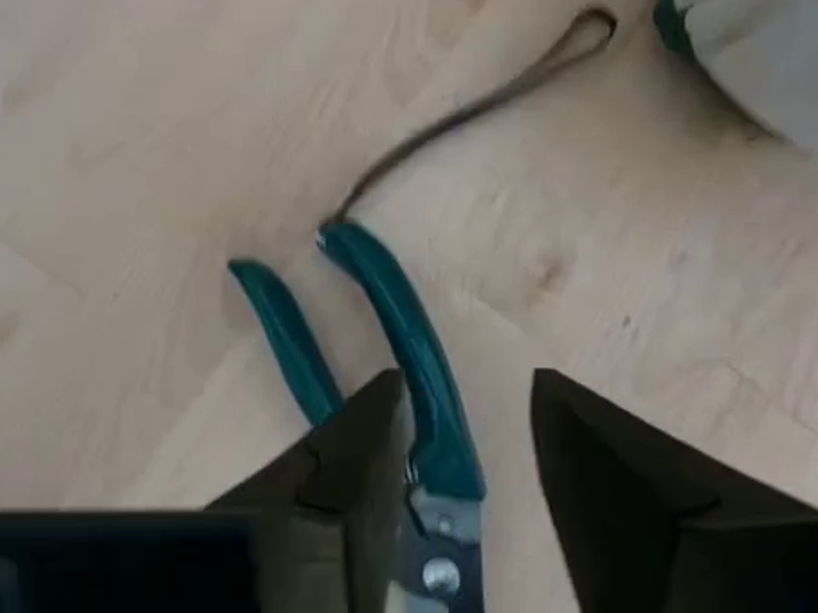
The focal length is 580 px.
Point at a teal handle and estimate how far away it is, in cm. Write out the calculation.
Pixel: (444, 453)
Edge pixels: (349, 222), (466, 498)
Apparent span = √((466 - 349)² + (498 - 222)²) = 300 px
Real span ≈ 9.4 cm
Distance from the camera = focal length · real span / apparent span = 580 · 9.4 / 300 = 18.2 cm
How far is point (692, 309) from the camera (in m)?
0.204
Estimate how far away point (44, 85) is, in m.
0.185
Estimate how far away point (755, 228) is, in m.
0.205
